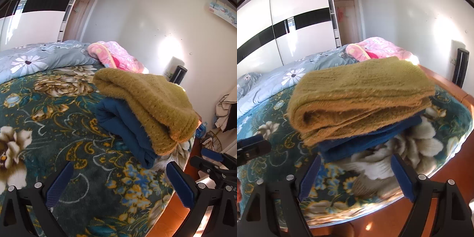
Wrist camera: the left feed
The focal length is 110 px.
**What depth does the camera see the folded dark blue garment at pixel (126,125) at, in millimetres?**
223 millimetres.

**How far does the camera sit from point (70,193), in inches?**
5.5 inches.

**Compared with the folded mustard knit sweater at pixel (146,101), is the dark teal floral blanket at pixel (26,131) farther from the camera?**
Yep.

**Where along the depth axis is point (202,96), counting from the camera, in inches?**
51.4 inches.

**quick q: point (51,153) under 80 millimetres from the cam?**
Nope.

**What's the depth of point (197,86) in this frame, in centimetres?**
131.1 centimetres.

